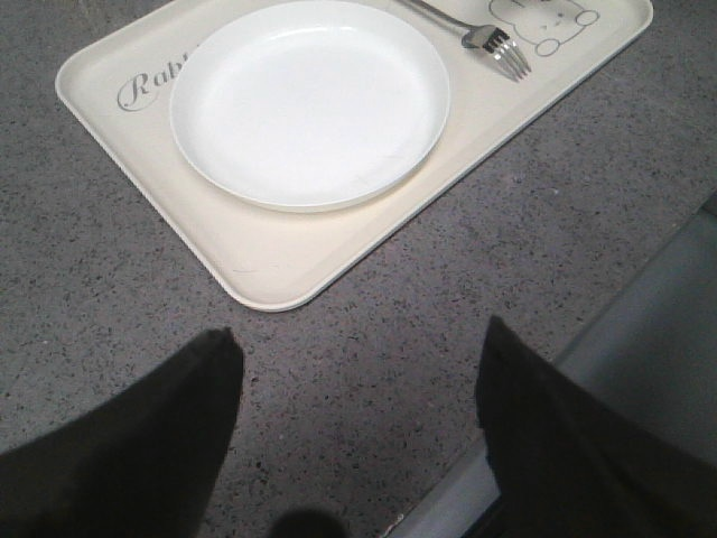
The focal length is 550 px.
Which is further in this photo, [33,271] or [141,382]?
[33,271]

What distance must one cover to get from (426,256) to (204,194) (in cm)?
14.5

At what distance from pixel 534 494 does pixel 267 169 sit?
290mm

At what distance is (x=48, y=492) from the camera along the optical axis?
6.3 cm

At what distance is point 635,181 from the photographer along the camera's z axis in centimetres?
34.5

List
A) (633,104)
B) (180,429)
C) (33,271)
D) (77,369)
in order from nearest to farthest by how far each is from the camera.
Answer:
1. (180,429)
2. (77,369)
3. (33,271)
4. (633,104)

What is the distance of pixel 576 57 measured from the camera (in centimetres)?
39.8

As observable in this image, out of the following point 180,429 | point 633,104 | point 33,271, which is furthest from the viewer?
point 633,104

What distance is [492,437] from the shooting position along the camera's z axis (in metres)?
0.110

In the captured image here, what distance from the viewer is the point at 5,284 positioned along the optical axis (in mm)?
324

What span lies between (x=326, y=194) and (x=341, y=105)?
75 mm

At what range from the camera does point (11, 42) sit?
433mm

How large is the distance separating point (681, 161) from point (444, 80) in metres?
0.159

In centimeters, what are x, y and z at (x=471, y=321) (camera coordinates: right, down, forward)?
(6.1, 4.2, 30.2)

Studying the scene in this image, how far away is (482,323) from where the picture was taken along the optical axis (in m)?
0.301

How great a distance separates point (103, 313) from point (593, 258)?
0.281m

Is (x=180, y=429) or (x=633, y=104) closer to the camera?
(x=180, y=429)

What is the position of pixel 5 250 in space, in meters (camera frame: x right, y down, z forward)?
(-0.215, 0.004, 0.336)

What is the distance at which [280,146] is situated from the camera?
0.362 metres

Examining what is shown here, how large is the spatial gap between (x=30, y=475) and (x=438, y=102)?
336 mm

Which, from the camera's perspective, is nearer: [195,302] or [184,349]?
[184,349]

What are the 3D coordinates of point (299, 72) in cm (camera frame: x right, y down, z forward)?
(-4.3, -12.4, 39.6)

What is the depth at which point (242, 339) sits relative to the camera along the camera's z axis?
300 millimetres
